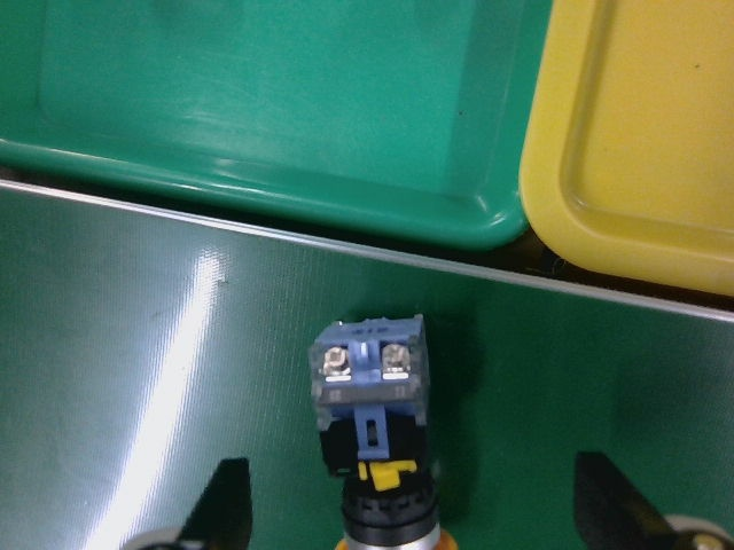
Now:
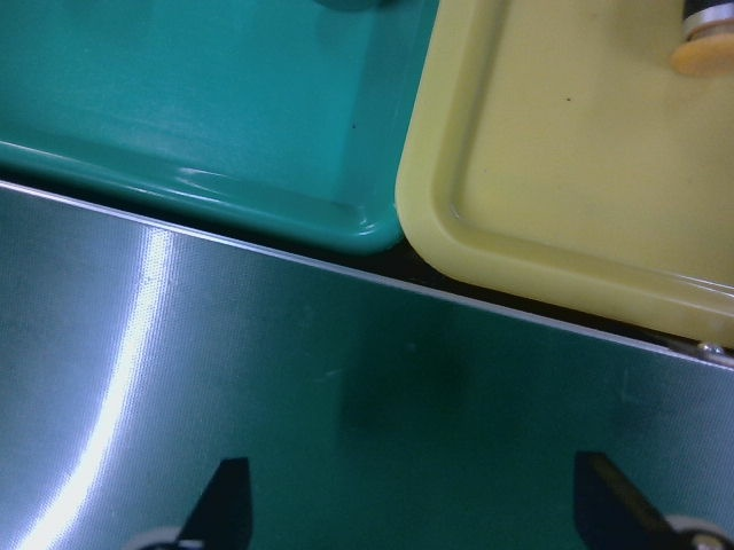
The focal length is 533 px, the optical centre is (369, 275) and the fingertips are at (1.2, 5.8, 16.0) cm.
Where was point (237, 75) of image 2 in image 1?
[335, 68]
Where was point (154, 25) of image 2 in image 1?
[245, 24]
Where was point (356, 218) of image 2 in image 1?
[475, 210]
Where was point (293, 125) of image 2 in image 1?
[396, 117]
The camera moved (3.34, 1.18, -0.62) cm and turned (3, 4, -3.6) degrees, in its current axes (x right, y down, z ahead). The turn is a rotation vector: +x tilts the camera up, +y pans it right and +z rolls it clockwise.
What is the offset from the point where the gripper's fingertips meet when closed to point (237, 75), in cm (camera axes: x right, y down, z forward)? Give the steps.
Same point in image 1: (335, 68)
Lens distortion: small
With the camera's turn undone = (335, 68) rotated by (-3, -4, 3.6) degrees = (310, 96)
Parallax in x = 310 - 237 = 73 px
Pixels from centre = 310 - 369 = -59 px
Depth = (focal length * move right - pixels from centre * move ahead) / parallax = (533 * 3.34 - (-59) * (-0.62)) / 73 = (1780.22 - 36.58) / 73 = 1743.64 / 73 = 23.9 cm
Right of the camera = (x - centre x) * depth / focal length = (237 - 369) * 23.9 / 533 = -5.9 cm
Down from the camera = (y - centre y) * depth / focal length = (75 - 275) * 23.9 / 533 = -9.0 cm
From the fingertips = (right, down, depth) - fingertips = (-5.9, -9.0, 23.9) - (1.2, 5.8, 16.0) = (-7.1, -14.8, 7.9) cm
Between the fingers? no
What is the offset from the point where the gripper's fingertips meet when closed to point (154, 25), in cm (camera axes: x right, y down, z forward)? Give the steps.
Same point in image 1: (245, 24)
Lens distortion: small
With the camera's turn undone = (245, 24) rotated by (-3, -4, 3.6) degrees = (224, 45)
Parallax in x = 224 - 154 = 70 px
Pixels from centre = 224 - 369 = -145 px
Depth = (focal length * move right - pixels from centre * move ahead) / parallax = (533 * 3.34 - (-145) * (-0.62)) / 70 = (1780.22 - 89.9) / 70 = 1690.32 / 70 = 24.1 cm
Right of the camera = (x - centre x) * depth / focal length = (154 - 369) * 24.1 / 533 = -9.7 cm
Down from the camera = (y - centre y) * depth / focal length = (25 - 275) * 24.1 / 533 = -11.3 cm
From the fingertips = (right, down, depth) - fingertips = (-9.7, -11.3, 24.1) - (1.2, 5.8, 16.0) = (-10.9, -17.1, 8.1) cm
Between the fingers? no
